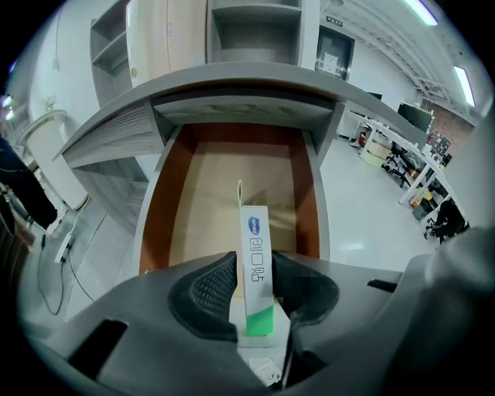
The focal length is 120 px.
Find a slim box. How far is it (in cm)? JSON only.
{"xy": [257, 233], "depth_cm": 9.2}
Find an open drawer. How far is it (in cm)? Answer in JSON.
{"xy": [203, 186], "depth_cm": 17.1}
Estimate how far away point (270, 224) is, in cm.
15.2
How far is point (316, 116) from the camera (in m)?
0.11
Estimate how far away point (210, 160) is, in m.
0.19
